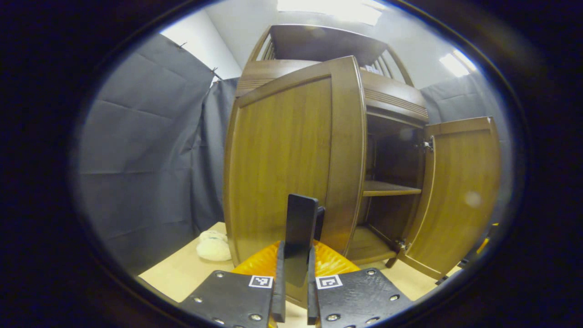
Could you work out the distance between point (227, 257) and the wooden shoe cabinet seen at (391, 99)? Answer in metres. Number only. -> 0.839
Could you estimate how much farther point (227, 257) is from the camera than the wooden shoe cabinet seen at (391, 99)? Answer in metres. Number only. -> 0.110
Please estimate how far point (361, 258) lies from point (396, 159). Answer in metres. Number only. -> 0.473
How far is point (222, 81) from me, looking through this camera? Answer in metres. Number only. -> 1.122
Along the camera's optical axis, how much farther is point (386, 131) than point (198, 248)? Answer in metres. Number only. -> 0.107
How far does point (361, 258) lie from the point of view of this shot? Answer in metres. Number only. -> 0.379
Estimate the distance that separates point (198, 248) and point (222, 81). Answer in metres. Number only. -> 1.550
